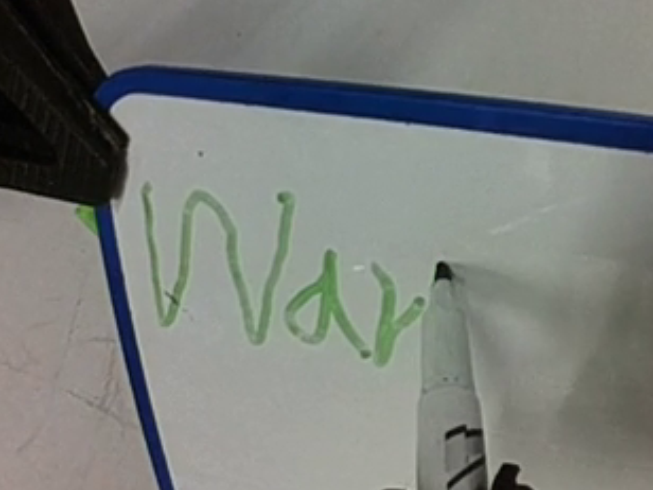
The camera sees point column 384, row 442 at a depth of seven inches.
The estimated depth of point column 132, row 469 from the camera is thirteen inches.
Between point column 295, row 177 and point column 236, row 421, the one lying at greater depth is point column 236, row 421.
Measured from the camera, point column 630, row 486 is six inches away.
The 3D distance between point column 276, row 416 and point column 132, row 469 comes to seven inches.
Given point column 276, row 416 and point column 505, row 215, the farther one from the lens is point column 276, row 416.
